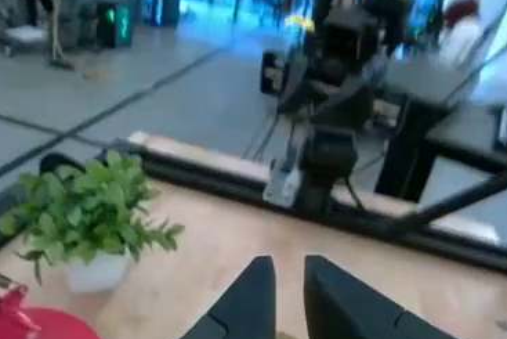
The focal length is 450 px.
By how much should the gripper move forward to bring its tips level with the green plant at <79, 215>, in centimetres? 29.4
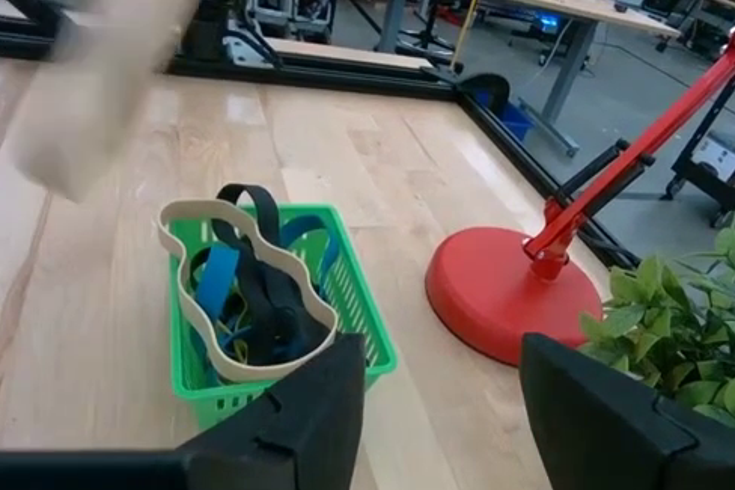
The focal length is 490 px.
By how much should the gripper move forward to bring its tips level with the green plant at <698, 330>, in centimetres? 11.9
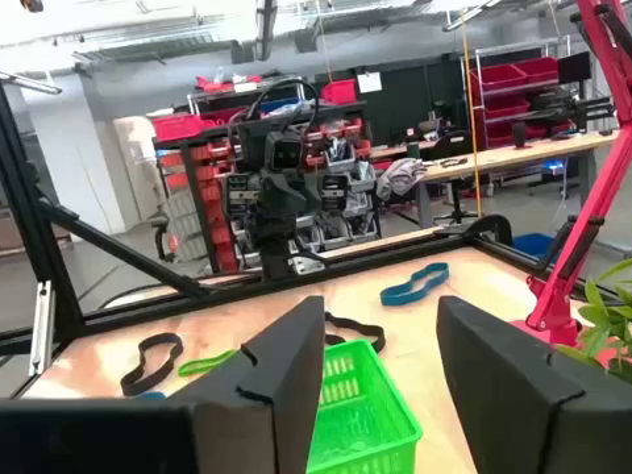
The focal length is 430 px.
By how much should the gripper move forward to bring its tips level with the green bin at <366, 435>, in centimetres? 18.7
